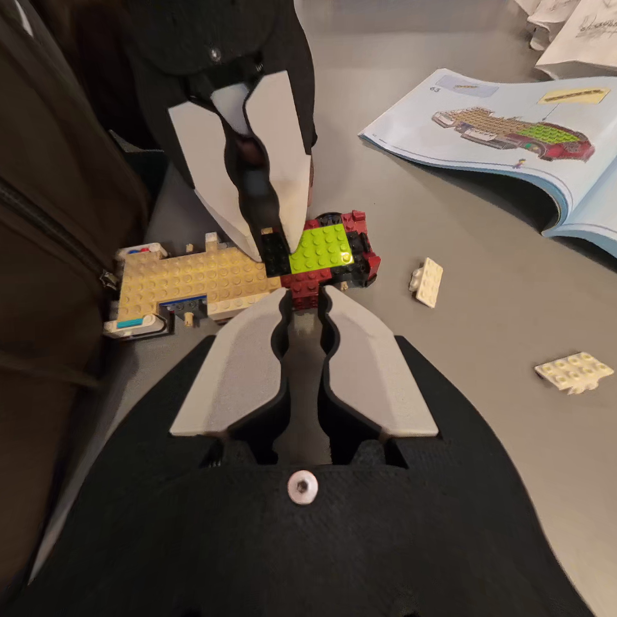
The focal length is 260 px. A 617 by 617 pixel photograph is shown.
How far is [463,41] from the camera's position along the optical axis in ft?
0.94

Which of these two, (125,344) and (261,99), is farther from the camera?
(125,344)

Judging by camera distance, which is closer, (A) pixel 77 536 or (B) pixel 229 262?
(A) pixel 77 536

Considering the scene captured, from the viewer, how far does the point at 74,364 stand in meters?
0.15

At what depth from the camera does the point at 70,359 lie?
0.477ft

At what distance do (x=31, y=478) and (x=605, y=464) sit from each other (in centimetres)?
28.6

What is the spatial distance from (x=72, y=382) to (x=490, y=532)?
0.636 feet

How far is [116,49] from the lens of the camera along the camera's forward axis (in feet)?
0.64

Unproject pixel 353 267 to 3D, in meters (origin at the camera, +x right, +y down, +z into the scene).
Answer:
(0.029, -0.026, 0.164)

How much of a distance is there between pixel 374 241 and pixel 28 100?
21.8cm

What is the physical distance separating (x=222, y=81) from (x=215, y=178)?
0.05 m

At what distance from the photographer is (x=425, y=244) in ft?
0.63

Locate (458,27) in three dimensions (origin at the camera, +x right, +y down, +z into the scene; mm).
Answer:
(174, -326, 300)

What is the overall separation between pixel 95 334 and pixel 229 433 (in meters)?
0.15

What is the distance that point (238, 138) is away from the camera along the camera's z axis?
0.564 ft

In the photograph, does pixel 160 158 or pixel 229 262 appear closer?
pixel 229 262

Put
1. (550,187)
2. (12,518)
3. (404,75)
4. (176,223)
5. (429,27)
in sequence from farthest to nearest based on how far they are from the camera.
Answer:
(429,27) → (404,75) → (176,223) → (550,187) → (12,518)

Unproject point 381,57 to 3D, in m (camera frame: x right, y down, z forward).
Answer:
(0.082, -0.283, 0.292)

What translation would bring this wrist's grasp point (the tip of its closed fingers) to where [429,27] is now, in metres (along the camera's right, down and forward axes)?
(0.144, -0.323, 0.161)

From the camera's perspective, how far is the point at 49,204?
0.463 ft

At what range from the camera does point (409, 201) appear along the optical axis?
210 millimetres

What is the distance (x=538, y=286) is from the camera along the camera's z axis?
171 mm

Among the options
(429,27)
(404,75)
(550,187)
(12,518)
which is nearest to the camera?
(12,518)

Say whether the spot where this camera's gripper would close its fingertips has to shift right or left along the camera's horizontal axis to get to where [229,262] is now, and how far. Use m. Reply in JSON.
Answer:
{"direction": "left", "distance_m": 0.053}

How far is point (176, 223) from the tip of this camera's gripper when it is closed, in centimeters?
15.4

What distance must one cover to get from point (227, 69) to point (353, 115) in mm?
166

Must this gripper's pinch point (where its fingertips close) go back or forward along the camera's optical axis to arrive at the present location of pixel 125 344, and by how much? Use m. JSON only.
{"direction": "forward", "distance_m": 0.041}
